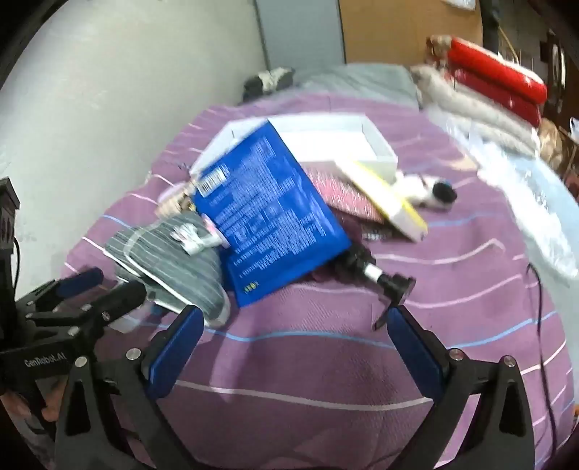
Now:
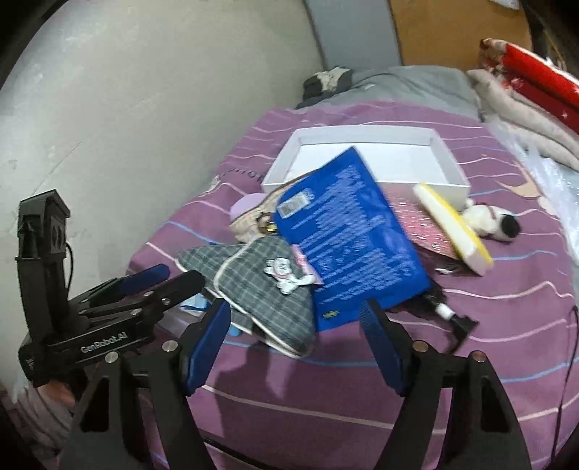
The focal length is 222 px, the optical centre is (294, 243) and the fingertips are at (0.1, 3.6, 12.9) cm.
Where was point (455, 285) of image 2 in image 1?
[386, 251]
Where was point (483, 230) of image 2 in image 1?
[415, 198]
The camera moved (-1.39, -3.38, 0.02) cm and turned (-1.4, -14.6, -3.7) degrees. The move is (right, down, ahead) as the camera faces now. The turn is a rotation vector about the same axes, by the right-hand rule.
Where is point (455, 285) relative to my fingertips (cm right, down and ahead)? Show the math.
Same point in image 1: (386, 251)
Lens distortion: too large to triangulate
Depth by eye ≈ 15.6 cm
Right of the camera ≈ 14.2 cm
Down from the camera ≈ 3.7 cm
From the fingertips = (right, down, depth) − fingertips = (14.2, 3.7, 15.6) − (0.1, 3.6, 12.9) = (14.1, 0.1, 2.7) cm
Between the fingers? no
